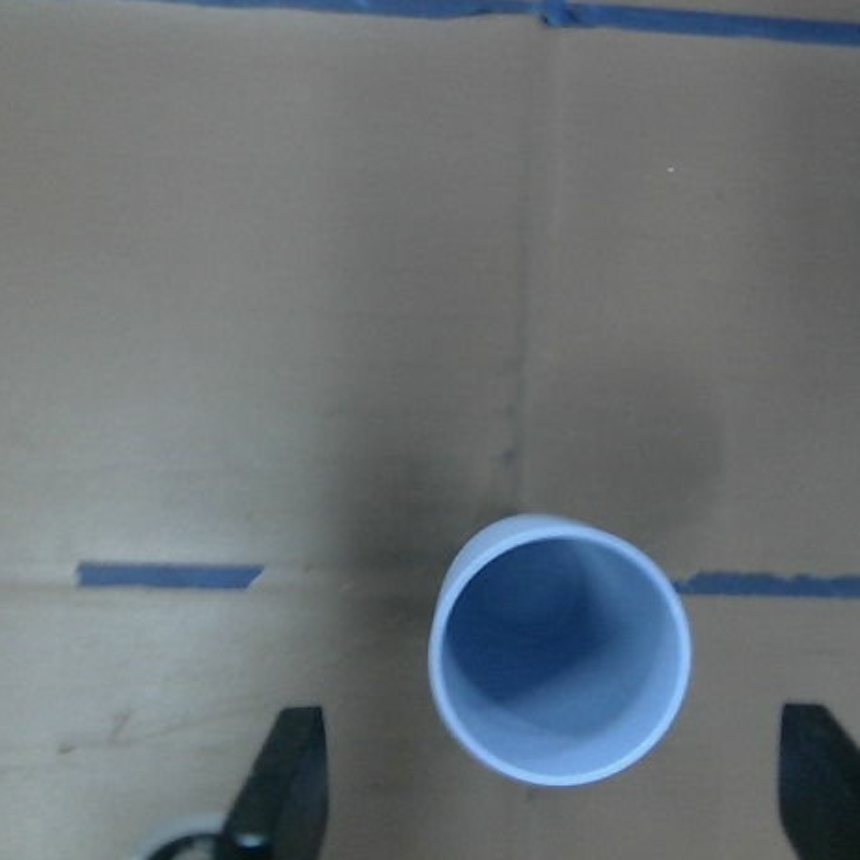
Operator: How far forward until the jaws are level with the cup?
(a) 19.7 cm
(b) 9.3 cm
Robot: (a)
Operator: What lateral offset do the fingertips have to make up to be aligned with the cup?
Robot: Right 1.6 cm
